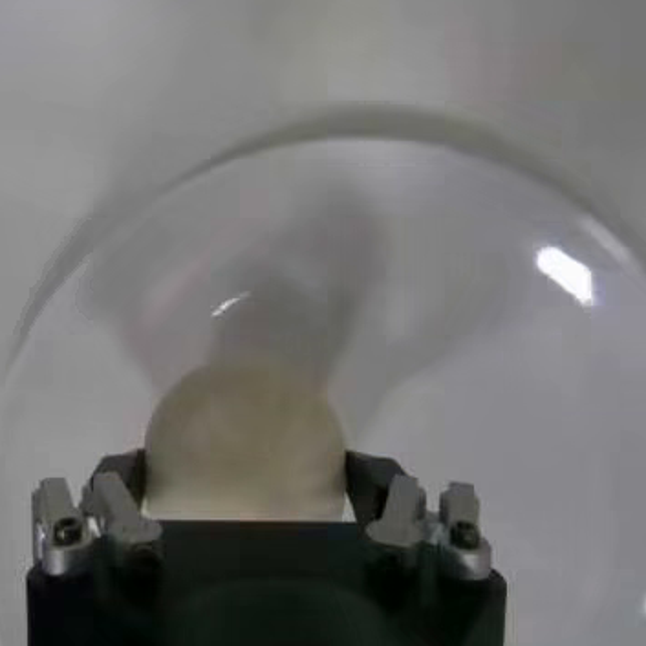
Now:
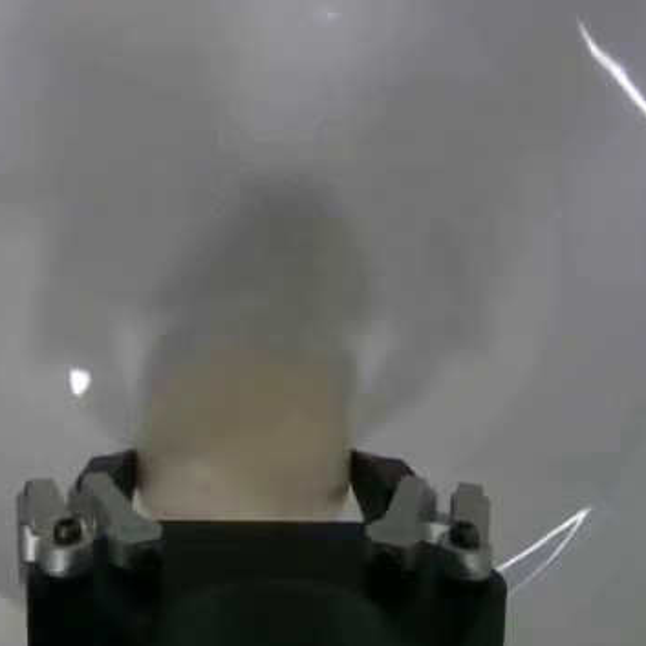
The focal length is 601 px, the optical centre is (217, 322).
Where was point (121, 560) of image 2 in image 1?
on the gripper
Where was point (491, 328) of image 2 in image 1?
[528, 601]
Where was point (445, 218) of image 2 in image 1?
[500, 501]
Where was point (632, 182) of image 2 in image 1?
out of view
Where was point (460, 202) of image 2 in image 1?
[515, 489]
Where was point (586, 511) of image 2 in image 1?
out of view
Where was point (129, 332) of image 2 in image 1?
hidden
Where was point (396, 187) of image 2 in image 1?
[460, 469]
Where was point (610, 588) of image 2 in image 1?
out of view
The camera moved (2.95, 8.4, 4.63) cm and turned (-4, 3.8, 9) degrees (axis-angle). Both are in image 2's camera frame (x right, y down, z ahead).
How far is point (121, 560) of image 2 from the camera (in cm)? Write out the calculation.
In image 1: it moves with the camera, so can't triangulate
Depth by eye ≈ 14.4 cm
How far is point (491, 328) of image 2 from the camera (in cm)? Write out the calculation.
In image 1: (528, 601)
Lens distortion: small
Without the rotation = (528, 601) rotated by (4, -3.8, -9) degrees = (506, 498)
Shift in y = 498 − 328 = 170 px
Pixels from centre = 498 − 322 = 176 px
Depth = (focal length × move down − pixels from centre × move ahead) / shift = (601 × 8.4 − 176 × 4.63) / 170 = (5048.4 − 814.88) / 170 = 4233.52 / 170 = 24.9 cm
